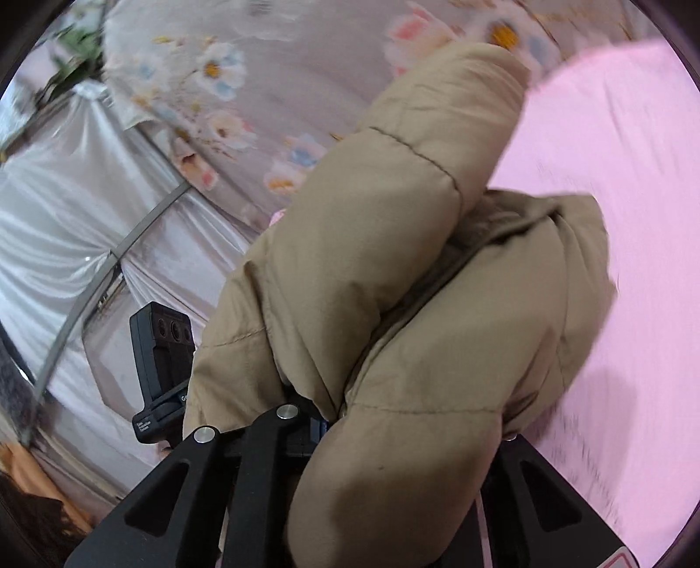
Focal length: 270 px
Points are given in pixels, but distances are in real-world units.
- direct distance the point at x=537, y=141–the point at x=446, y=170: 0.350 metres.
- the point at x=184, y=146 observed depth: 0.632 metres.
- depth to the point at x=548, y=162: 0.238 metres.
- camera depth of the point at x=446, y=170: 0.069 metres.
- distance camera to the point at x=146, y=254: 0.607 metres.
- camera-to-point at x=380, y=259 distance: 0.072 metres.
